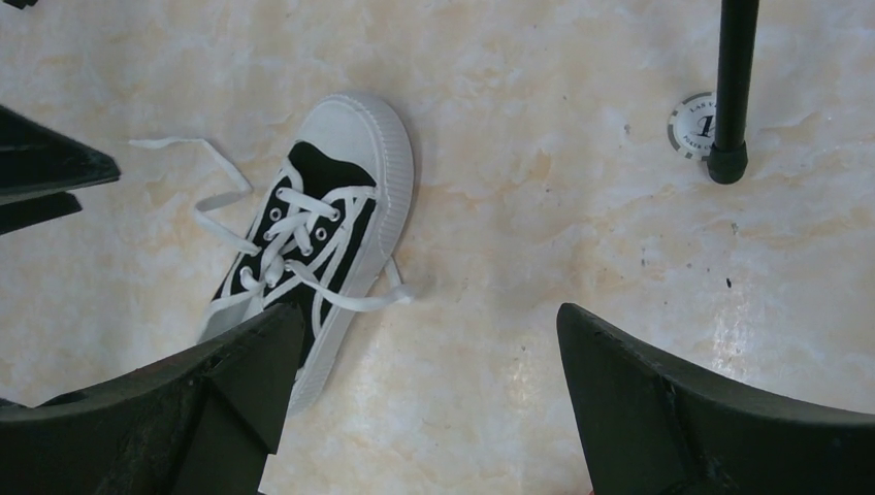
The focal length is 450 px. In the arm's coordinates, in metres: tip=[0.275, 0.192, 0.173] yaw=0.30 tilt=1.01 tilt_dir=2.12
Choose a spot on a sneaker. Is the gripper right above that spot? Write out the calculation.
Sneaker: at (317, 244)
Going straight down, the gripper lands at: (517, 301)
Offset right in the image ≈ -0.123 m
Offset up in the image ≈ 0.037 m
Image right, in the arm's axes = (cos(yaw), sin(yaw)) = (cos(0.30), sin(0.30)) = (0.955, 0.296)
Image up, in the arm's axes = (-sin(yaw), cos(yaw)) = (-0.296, 0.955)
Move = offset right × image right + offset up × image up = -0.123 × (0.955, 0.296) + 0.037 × (-0.296, 0.955) = (-0.128, -0.001) m
New position = tip + move = (0.275, 0.192) + (-0.128, -0.001) = (0.147, 0.191) m
Length of the move = √((-0.128)² + (-0.001)²) = 0.128 m
Lined up (within 0.02 m)? 0.128 ≥ 0.02, so no
